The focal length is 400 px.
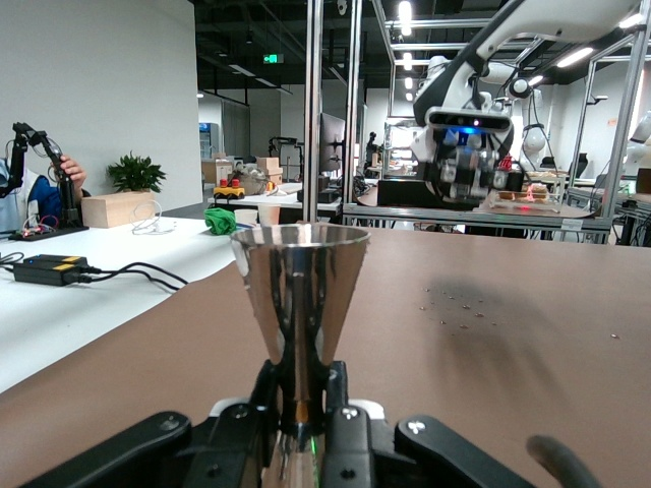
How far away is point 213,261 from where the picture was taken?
0.894m

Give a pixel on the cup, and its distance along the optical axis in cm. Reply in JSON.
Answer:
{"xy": [300, 286], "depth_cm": 11.4}

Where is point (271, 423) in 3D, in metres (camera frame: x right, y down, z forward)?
(-0.019, 0.059, 0.132)

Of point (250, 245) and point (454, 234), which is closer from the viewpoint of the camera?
point (250, 245)

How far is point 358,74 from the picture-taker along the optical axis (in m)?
1.801

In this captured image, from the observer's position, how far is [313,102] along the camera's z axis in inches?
48.77

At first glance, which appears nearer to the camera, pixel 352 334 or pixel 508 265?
pixel 352 334

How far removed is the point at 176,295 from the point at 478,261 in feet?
2.201

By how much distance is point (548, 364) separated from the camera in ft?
1.548

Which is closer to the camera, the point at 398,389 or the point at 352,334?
the point at 398,389

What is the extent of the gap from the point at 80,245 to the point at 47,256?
0.236 meters

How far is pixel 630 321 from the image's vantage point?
60.8 cm

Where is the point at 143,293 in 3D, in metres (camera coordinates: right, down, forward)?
(-0.324, 0.079, 0.689)

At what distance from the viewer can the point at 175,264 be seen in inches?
34.19

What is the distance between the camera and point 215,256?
94.4 cm

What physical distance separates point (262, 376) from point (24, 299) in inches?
27.23

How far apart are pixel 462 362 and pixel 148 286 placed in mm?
559

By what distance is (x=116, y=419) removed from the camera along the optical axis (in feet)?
1.156
